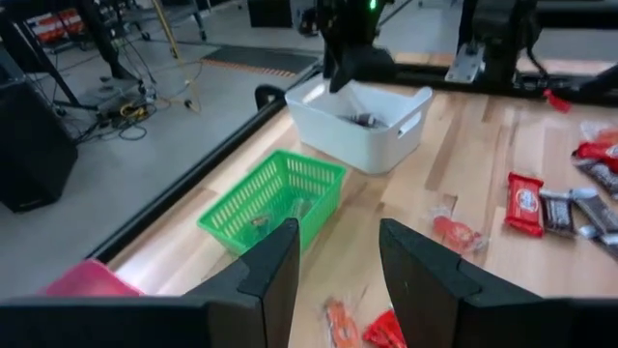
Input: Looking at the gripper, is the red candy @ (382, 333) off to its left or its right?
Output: Right
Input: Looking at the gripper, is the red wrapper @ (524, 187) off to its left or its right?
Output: Right
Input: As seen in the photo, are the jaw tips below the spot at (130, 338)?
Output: No
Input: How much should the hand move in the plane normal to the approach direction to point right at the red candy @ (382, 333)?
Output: 0.051 meters to the right, 0.164 meters down
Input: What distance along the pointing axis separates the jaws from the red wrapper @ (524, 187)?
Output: 0.256 meters
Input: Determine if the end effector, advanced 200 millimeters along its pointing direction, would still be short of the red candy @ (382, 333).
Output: No
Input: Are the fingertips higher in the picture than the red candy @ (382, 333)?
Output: Yes
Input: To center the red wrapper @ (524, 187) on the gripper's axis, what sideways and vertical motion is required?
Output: 0.249 meters to the right, 0.085 meters down
